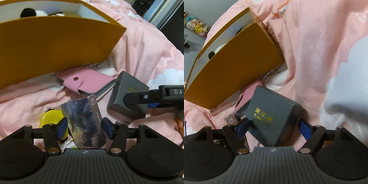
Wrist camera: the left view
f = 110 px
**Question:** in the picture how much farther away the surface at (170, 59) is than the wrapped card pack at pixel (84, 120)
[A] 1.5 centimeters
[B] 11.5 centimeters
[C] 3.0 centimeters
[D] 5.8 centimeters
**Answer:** [B]

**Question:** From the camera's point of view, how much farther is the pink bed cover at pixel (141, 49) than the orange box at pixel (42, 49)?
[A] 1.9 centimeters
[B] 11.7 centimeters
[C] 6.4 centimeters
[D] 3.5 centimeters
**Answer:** [B]

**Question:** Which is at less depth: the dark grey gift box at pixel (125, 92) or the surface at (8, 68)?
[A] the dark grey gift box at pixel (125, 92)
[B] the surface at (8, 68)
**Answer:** [B]

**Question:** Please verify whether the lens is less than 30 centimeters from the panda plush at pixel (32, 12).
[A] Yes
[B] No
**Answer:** [A]

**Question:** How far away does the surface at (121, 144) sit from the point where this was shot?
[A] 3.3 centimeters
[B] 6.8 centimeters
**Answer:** [B]

